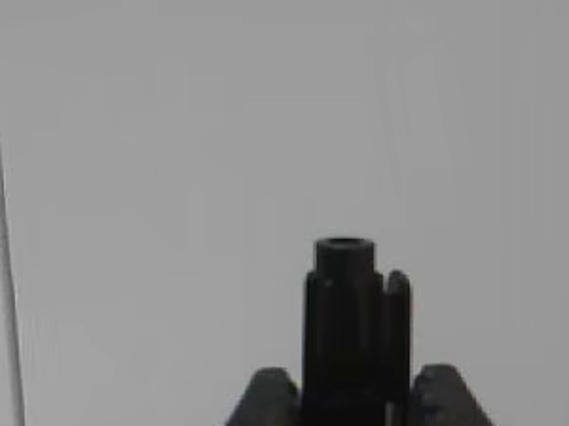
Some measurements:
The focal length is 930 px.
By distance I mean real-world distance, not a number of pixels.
[INFO] straight-line distance the point at <526, 159> to the point at <495, 317>: 2 inches
[INFO] the point at <141, 146> compared to the point at <475, 417>, nearer: The point at <475, 417>
[INFO] distance from camera to the point at <495, 317>: 12 inches
[INFO] lens-to-point at <137, 228> distance: 14 inches
